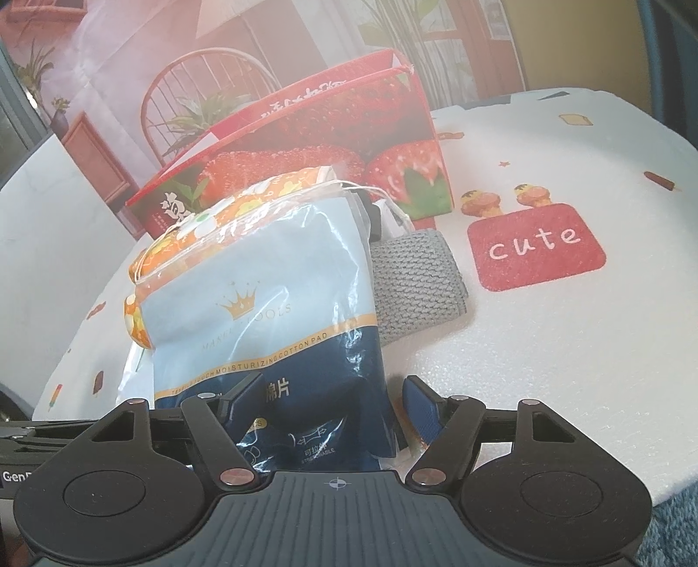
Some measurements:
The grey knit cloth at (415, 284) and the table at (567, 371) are 4 in apart.
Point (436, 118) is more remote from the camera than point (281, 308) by 11 in.
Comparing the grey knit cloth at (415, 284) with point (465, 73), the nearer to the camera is the grey knit cloth at (415, 284).
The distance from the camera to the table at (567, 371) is 5 in.
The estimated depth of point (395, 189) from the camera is 10 in.
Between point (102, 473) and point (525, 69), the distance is 31 in.
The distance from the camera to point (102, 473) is 2 in.
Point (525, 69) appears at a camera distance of 18 in.
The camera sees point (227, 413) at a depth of 4 in.
